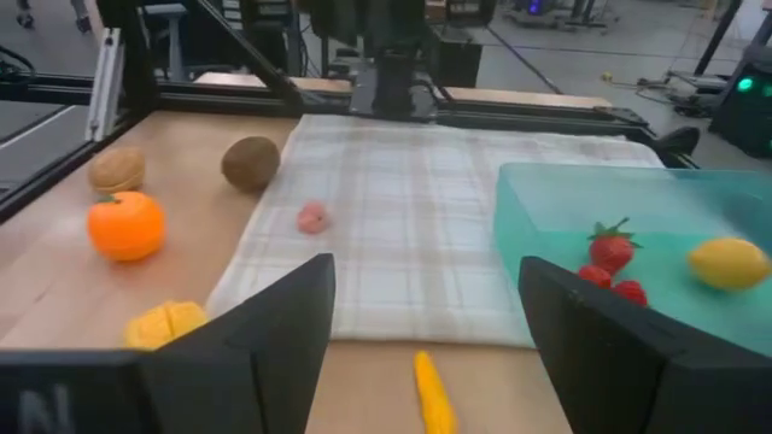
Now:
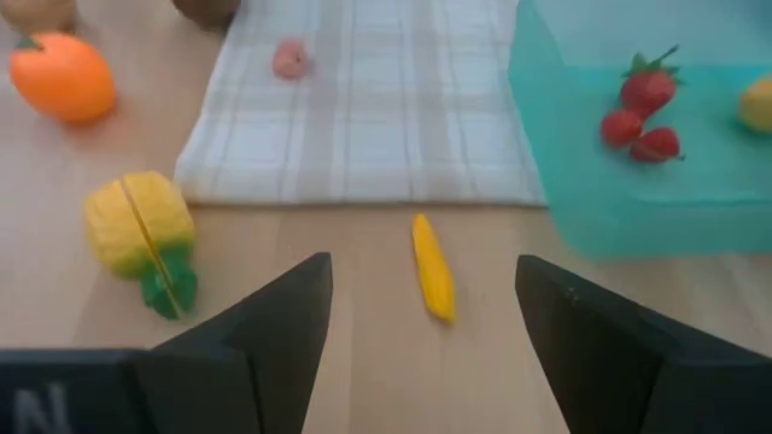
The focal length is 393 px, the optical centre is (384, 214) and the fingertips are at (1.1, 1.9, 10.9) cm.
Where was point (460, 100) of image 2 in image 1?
[455, 257]
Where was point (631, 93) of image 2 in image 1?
[597, 252]
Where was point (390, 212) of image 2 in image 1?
[394, 348]
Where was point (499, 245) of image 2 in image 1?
[494, 381]
